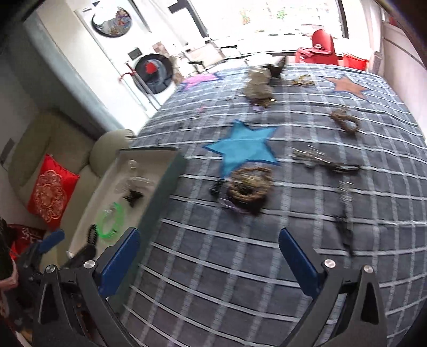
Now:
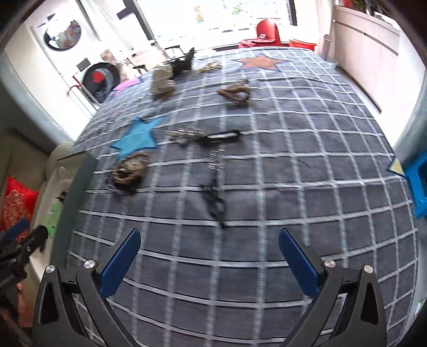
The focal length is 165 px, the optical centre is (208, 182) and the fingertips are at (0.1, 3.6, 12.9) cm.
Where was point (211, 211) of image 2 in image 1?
[343, 241]
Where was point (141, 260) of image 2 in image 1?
[272, 290]
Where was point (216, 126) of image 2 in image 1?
[337, 155]
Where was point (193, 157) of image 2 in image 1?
[322, 184]
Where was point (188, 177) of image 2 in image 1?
[321, 205]
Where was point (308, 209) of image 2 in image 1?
[399, 243]
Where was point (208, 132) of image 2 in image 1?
[333, 160]
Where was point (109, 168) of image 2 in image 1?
[210, 175]
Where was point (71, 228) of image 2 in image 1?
[148, 238]
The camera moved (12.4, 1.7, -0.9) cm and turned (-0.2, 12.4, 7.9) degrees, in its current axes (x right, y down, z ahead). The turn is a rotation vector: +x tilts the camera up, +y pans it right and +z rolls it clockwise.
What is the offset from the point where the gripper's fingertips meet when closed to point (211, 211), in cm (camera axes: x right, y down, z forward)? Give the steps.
Match in image 1: (343, 241)
Lens distortion: too large to triangulate
Depth by eye ≈ 16.7 cm
Right of the camera = (x − centre x) × depth / focal length = (211 − 208) × 16.7 / 165 = 0.3 cm
Down from the camera = (y − centre y) × depth / focal length = (211 − 182) × 16.7 / 165 = 2.9 cm
Offset = (right, down, depth) − fingertips = (0.3, 2.9, 16.7) − (0.1, 3.6, 12.9) = (0.2, -0.7, 3.8) cm
Between the fingers? no
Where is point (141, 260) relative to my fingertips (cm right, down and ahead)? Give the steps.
Match in image 1: (272, 290)
Lens distortion: too large to triangulate
Depth by eye ≈ 15.9 cm
Right of the camera ≈ -7.5 cm
Down from the camera ≈ 8.8 cm
Offset = (right, down, depth) − fingertips = (-7.5, 8.8, 15.9) − (0.1, 3.6, 12.9) = (-7.6, 5.2, 3.0) cm
Between the fingers? no
